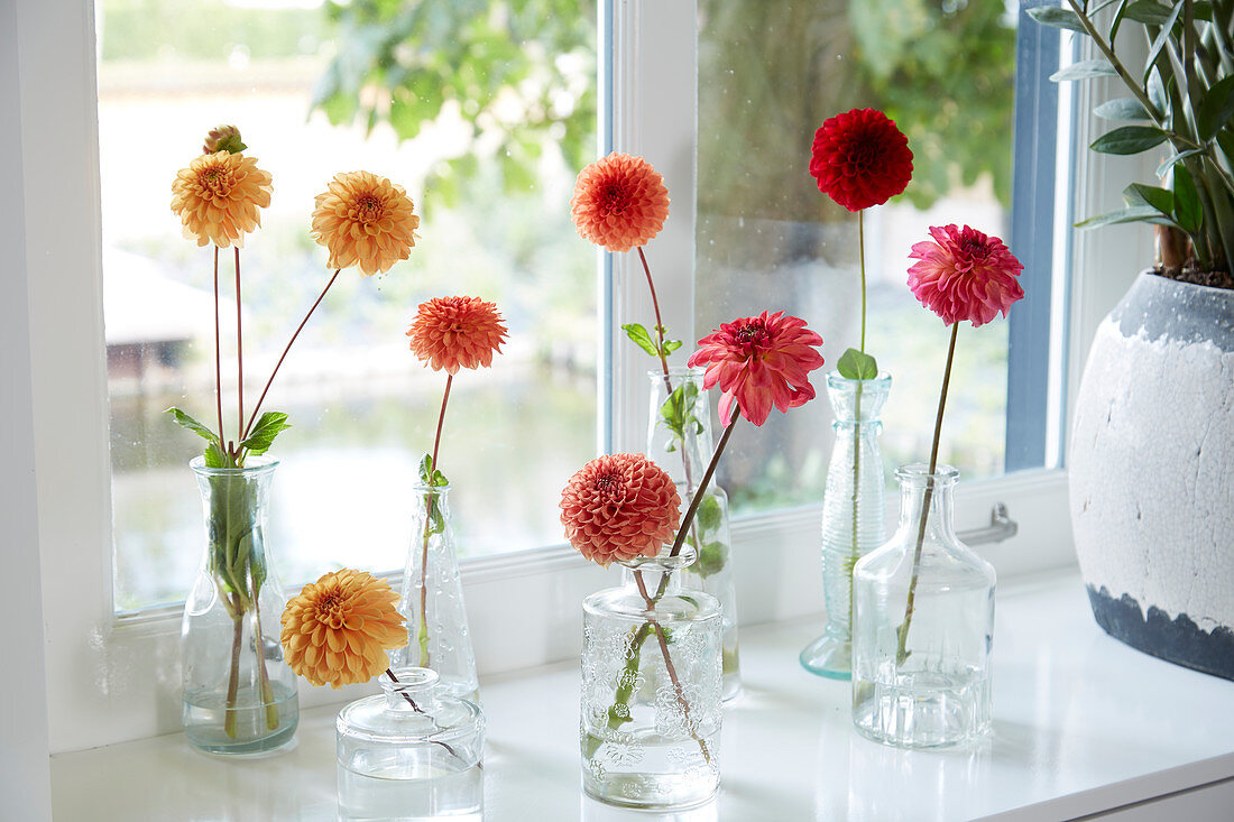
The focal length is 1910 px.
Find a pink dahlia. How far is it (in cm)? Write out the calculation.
Location: (761, 365)
Edges: (690, 365), (821, 354)
Apparent span = sqrt((821 - 690)**2 + (365 - 354)**2) = 131 px
True span ~ 7.5 cm
Distance = focal length * true span / apparent span = 1910 * 7.5 / 131 = 109.4 cm
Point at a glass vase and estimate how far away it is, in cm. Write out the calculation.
Location: (711, 518)
Edges: (669, 370), (738, 694)
Apparent span = sqrt((738 - 669)**2 + (694 - 370)**2) = 331 px
True span ~ 22.2 cm
Distance = focal length * true span / apparent span = 1910 * 22.2 / 331 = 128.1 cm
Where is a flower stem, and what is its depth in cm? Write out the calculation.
Location: (926, 507)
Edges: (899, 663), (955, 322)
Apparent span = sqrt((955 - 899)**2 + (663 - 322)**2) = 346 px
True span ~ 22.4 cm
Distance = focal length * true span / apparent span = 1910 * 22.4 / 346 = 123.7 cm
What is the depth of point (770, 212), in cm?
144.4
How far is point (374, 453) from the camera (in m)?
1.323
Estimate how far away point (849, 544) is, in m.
1.335
